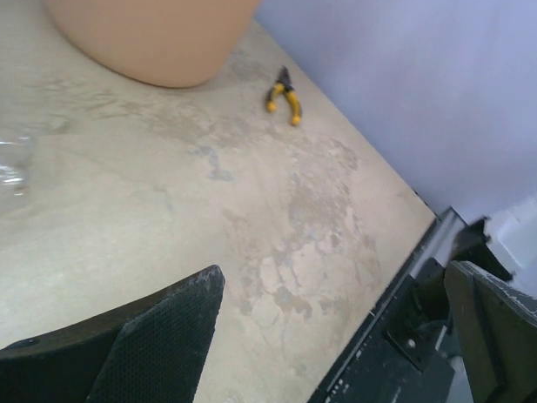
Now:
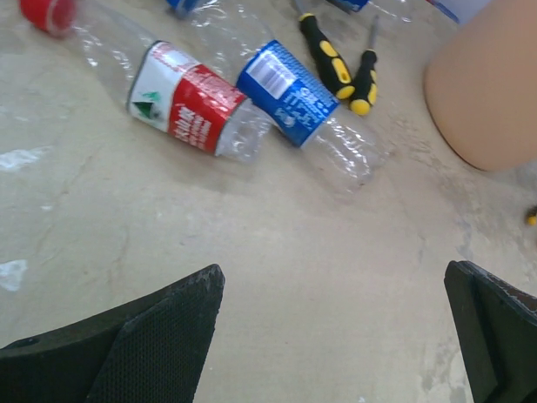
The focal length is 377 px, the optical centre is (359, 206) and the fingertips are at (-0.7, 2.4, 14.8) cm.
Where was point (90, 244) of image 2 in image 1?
out of view
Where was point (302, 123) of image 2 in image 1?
out of view
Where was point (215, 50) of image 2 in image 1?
out of view
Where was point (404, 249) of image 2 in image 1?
[146, 213]
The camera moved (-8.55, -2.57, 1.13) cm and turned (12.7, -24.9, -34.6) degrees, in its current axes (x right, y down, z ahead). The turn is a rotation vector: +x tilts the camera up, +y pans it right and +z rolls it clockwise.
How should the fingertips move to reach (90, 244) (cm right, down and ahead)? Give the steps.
Same point in image 1: out of view, so can't triangulate
Depth ≈ 23.3 cm
Right of the camera ≈ -16.9 cm
Down from the camera ≈ 2.4 cm
From the fingertips = (right, down, depth) − fingertips = (-16.9, 2.4, 23.3) − (-0.7, 2.4, 14.8) = (-16.2, 0.0, 8.5) cm
If I closed now, would that point be between the fingertips? no
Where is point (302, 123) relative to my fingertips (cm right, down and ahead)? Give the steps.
Same point in image 1: out of view, so can't triangulate
Depth ≈ 31.5 cm
Right of the camera = (x − centre x) × depth ÷ focal length = (302 − 359) × 31.5 ÷ 377 = -4.8 cm
Down from the camera = (y − centre y) × depth ÷ focal length = (123 − 206) × 31.5 ÷ 377 = -6.9 cm
From the fingertips = (right, down, depth) − fingertips = (-4.8, -6.9, 31.5) − (-0.7, 2.4, 14.8) = (-4.1, -9.3, 16.7) cm
If I closed now, would that point be between the fingertips? no
